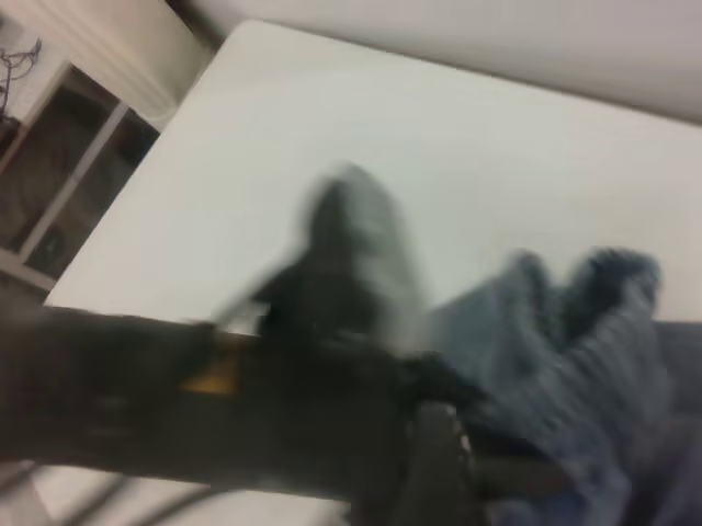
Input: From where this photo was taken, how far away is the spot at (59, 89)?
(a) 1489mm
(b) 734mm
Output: a
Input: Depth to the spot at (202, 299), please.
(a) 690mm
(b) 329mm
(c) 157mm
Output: a
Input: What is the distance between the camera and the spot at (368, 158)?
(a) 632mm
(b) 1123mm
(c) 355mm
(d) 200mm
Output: a
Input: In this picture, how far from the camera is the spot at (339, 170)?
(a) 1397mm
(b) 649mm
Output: b
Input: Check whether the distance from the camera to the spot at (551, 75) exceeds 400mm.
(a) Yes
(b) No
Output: a
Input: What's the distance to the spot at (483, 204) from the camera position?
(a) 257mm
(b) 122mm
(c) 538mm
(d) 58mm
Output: c
